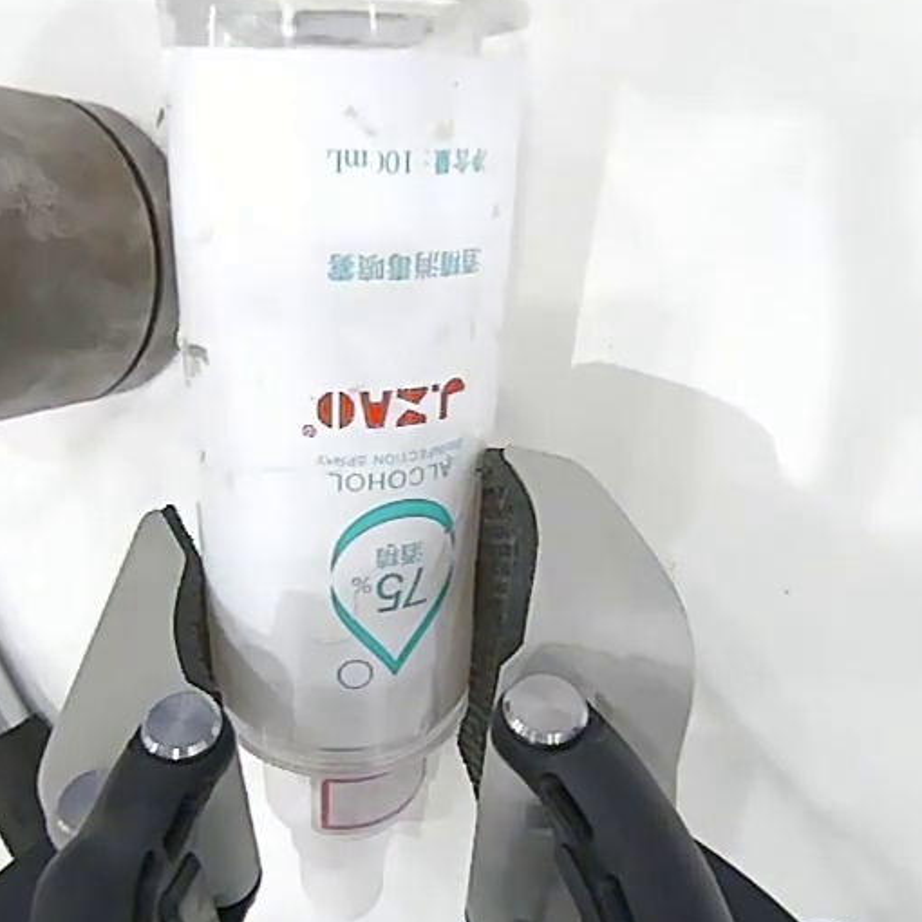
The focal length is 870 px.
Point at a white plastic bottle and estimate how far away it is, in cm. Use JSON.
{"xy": [344, 123], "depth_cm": 7.5}
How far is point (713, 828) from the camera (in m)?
0.137
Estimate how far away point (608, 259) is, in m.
0.120
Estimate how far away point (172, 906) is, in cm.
7.1
